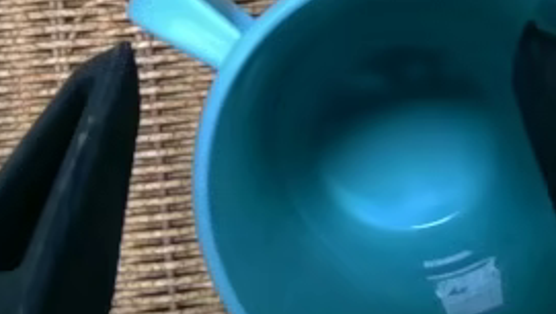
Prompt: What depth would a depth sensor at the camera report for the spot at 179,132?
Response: 8.9 inches

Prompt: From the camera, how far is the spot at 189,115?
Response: 8.9 inches

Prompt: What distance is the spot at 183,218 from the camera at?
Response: 9.0 inches

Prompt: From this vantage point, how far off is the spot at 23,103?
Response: 8.7 inches

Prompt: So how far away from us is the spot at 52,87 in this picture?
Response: 8.7 inches

